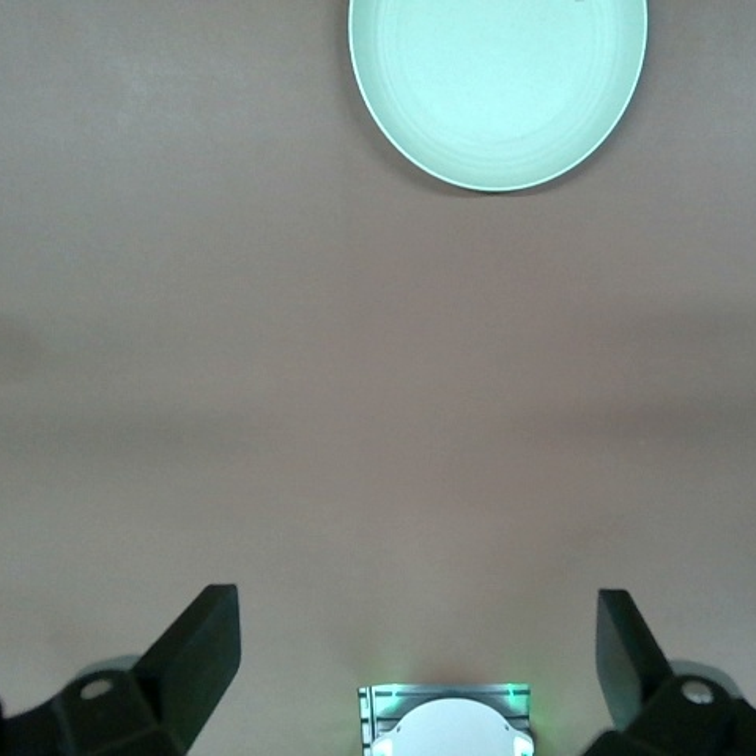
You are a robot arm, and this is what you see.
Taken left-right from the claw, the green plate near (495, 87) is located 3.9 centimetres to the right.
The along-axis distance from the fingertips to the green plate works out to 35.1 centimetres.
